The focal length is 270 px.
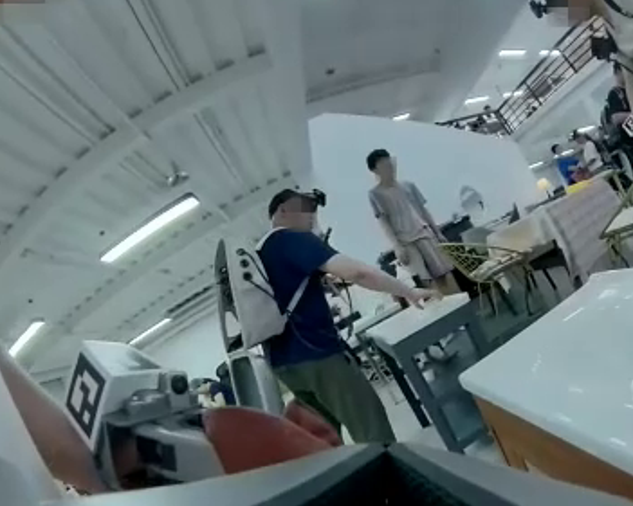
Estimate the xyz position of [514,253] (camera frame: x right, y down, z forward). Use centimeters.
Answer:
(95.9, -4.3, 112.5)

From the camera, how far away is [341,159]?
12.200ft

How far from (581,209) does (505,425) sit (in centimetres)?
140.0

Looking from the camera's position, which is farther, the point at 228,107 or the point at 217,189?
the point at 217,189

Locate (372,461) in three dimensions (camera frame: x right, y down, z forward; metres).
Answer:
(0.016, 0.072, 0.075)

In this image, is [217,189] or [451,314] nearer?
[451,314]

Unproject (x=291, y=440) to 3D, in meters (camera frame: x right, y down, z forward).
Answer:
(-0.021, 0.111, 0.143)

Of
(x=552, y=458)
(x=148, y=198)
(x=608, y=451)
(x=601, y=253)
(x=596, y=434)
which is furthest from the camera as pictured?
(x=148, y=198)

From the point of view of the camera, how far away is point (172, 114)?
185.5cm

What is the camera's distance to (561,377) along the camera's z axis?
0.691 feet

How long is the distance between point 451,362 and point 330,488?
1350 mm

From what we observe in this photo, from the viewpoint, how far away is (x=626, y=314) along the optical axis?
0.730 feet

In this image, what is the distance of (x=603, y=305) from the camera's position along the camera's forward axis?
28.4 centimetres

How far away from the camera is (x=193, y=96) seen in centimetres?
186.5

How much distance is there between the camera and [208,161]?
9.212 feet

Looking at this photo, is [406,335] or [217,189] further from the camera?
[217,189]

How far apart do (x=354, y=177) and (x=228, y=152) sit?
1.580m

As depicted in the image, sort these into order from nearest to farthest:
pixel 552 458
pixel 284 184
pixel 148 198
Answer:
1. pixel 552 458
2. pixel 148 198
3. pixel 284 184

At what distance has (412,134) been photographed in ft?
12.889

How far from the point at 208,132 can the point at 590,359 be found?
9.346ft

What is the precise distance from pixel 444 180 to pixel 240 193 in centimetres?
277.4

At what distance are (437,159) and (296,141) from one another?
214.5 centimetres

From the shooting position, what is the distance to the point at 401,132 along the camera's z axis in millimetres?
3925
